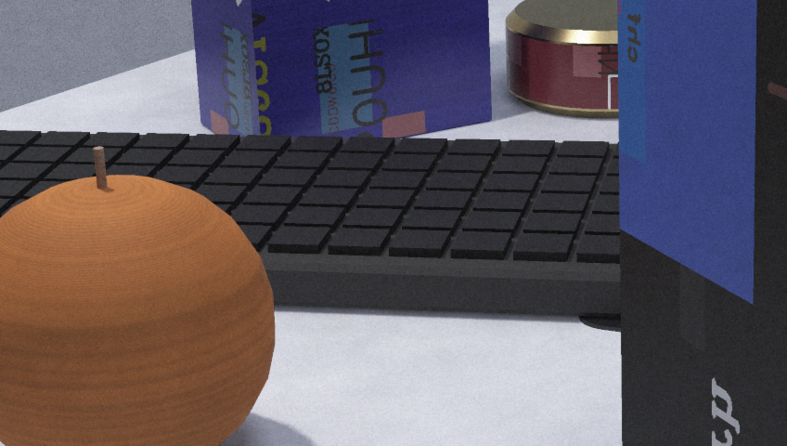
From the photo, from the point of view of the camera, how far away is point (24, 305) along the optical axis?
488 mm

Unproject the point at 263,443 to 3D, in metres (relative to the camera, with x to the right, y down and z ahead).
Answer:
(-0.034, 0.058, 0.541)

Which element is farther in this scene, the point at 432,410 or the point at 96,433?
the point at 432,410

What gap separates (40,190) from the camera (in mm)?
693

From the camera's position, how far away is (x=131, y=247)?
1.608ft

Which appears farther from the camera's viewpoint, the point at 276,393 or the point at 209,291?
the point at 276,393

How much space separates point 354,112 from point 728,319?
395mm

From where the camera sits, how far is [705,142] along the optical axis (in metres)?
0.39

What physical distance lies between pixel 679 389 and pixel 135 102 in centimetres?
47.6

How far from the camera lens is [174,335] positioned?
48.8cm

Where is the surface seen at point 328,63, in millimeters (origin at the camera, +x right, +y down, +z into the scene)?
(-24, -59, 770)

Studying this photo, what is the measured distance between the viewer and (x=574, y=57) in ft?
2.61

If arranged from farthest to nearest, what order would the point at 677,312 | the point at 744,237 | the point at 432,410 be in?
1. the point at 432,410
2. the point at 677,312
3. the point at 744,237

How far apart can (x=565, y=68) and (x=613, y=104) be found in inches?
0.92

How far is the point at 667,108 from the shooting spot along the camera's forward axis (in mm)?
405

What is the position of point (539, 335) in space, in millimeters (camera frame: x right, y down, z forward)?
(42, 33, 602)

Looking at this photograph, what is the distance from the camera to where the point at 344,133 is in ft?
2.56

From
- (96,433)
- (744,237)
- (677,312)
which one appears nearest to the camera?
(744,237)

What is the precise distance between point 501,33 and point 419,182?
27.0 centimetres

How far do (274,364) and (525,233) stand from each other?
0.09 metres

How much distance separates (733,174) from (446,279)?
234 millimetres

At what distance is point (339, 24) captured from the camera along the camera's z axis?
0.77 metres

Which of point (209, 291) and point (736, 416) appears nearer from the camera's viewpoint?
point (736, 416)
